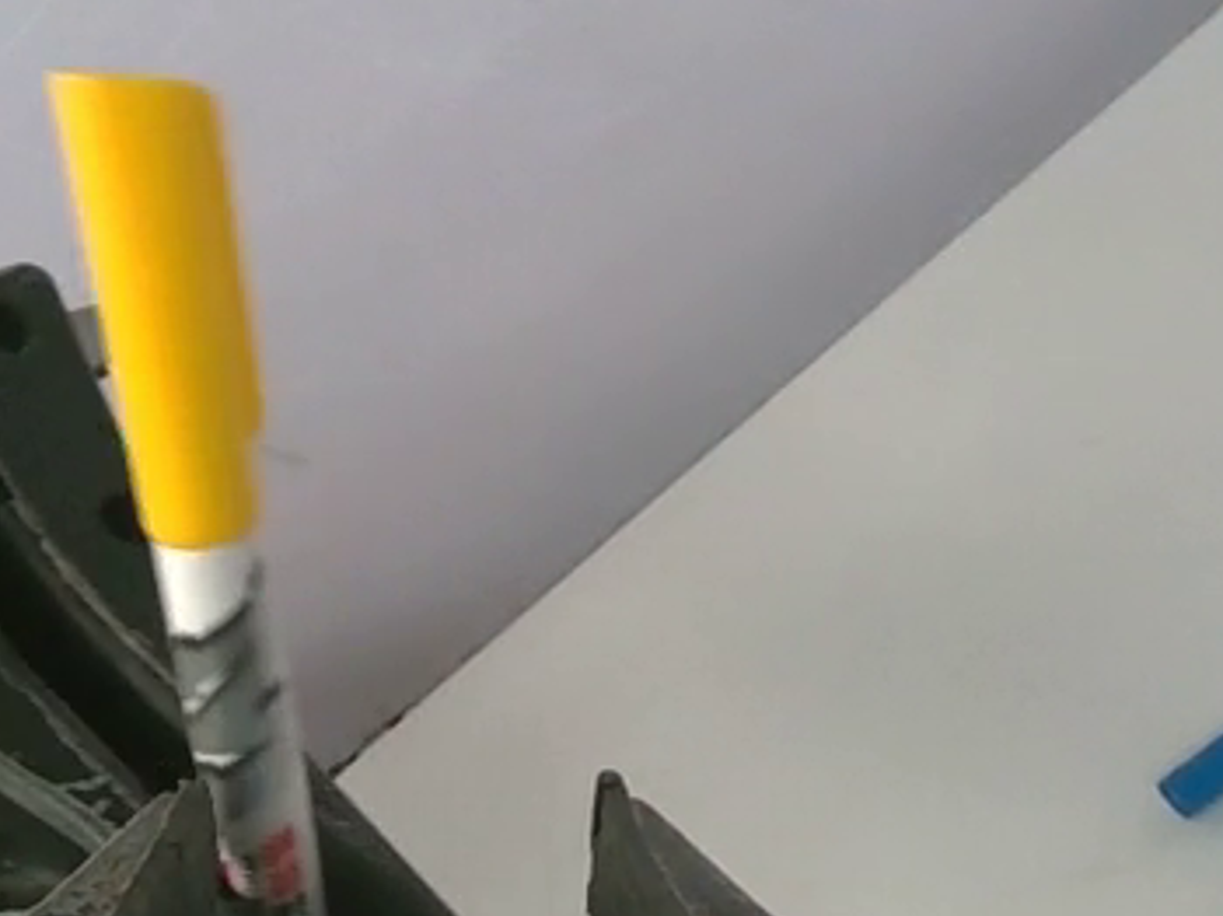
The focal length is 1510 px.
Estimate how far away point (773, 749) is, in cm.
58.7
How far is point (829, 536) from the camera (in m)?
0.642
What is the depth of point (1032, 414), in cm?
62.0
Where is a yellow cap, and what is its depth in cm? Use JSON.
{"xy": [131, 127], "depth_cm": 12.2}
